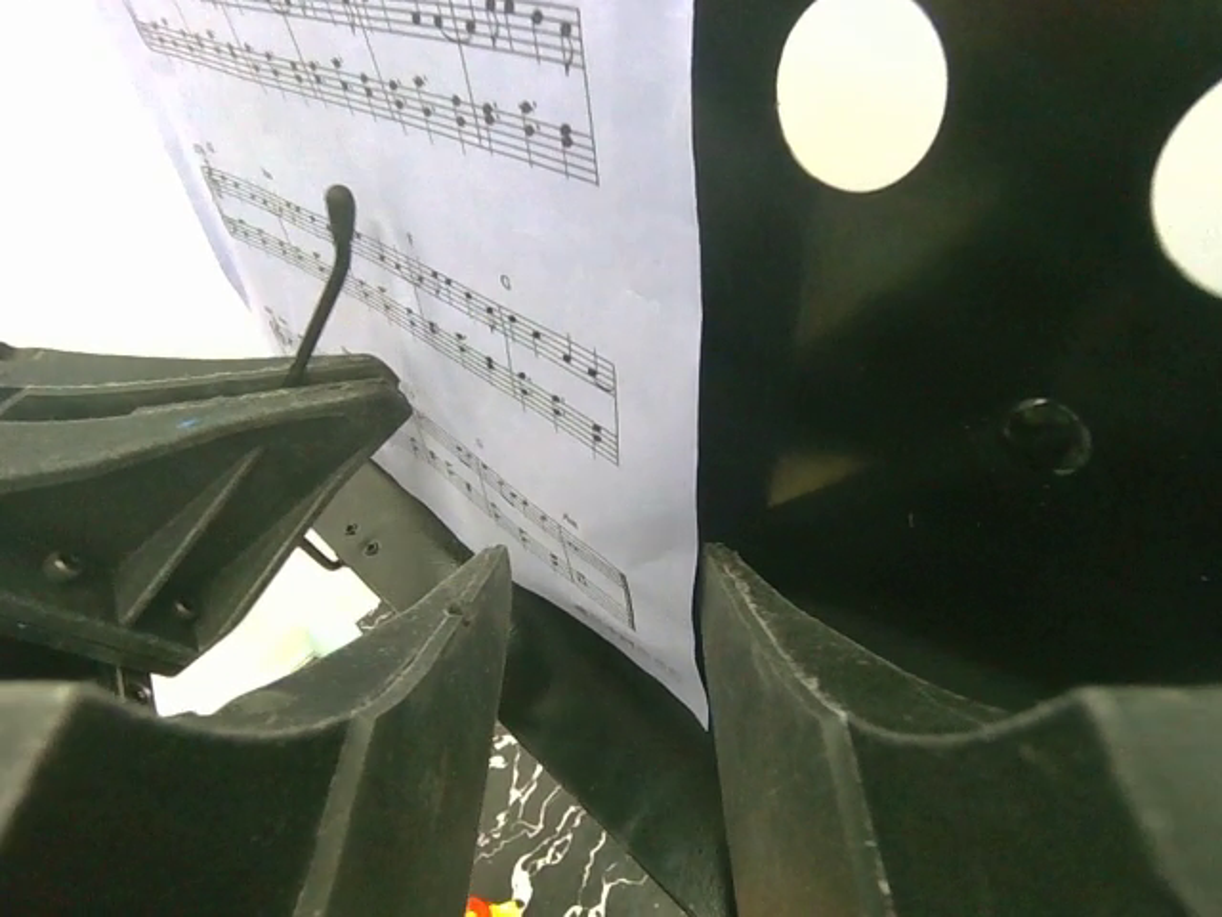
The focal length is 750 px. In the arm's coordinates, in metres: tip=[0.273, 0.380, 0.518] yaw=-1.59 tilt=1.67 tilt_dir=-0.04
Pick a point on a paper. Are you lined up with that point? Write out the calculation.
Paper: at (537, 373)
Where the gripper would land if lowered vertically: (629, 657)
Error right in the image ≈ -0.007 m
Error up in the image ≈ 0.021 m
Image right, in the arm's axes = (cos(yaw), sin(yaw)) = (cos(-1.59), sin(-1.59)) = (-0.019, -1.000)
Image up, in the arm's axes = (-sin(yaw), cos(yaw)) = (1.000, -0.019)
Move = error right × image right + error up × image up = -0.007 × (-0.019, -1.000) + 0.021 × (1.000, -0.019) = (0.021, 0.007) m
Target = tip + move = (0.273, 0.380) + (0.021, 0.007) = (0.294, 0.387) m
Distance to move = √(0.021² + 0.007²) = 0.022 m
Lined up (within 0.02 m)? 0.022 ≥ 0.02, so no
